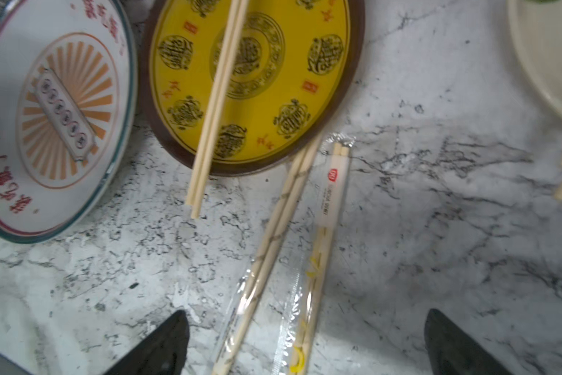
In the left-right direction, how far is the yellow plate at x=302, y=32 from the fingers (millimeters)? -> 4 to the left
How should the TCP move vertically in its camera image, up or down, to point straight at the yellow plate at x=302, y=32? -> up
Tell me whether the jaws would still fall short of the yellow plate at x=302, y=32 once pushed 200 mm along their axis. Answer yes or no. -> No
